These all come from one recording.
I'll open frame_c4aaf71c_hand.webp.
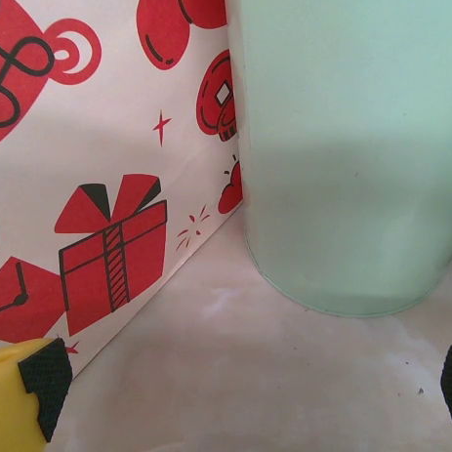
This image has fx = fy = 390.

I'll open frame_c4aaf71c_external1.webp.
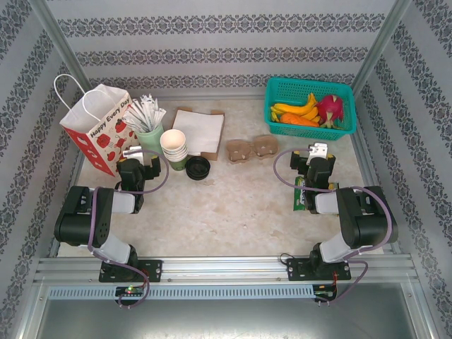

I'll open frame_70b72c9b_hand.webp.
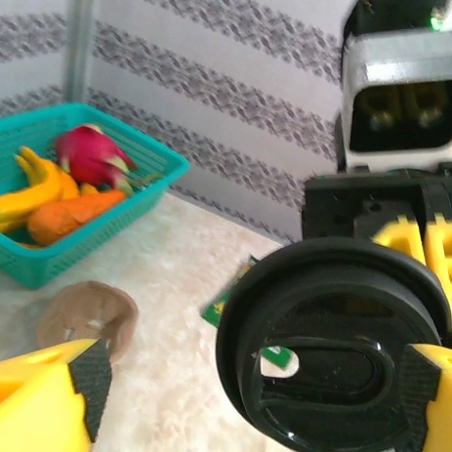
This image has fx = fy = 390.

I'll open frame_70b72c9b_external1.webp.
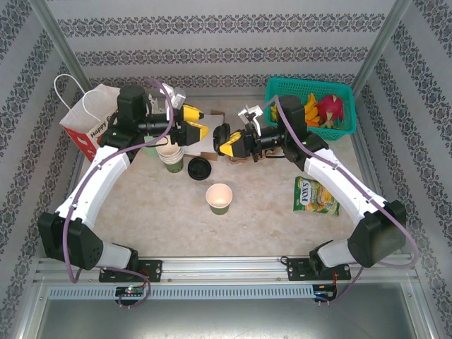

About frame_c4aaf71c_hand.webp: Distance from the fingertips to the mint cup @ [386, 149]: 6.3 centimetres.
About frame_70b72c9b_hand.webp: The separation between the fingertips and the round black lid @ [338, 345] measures 4.8 centimetres.
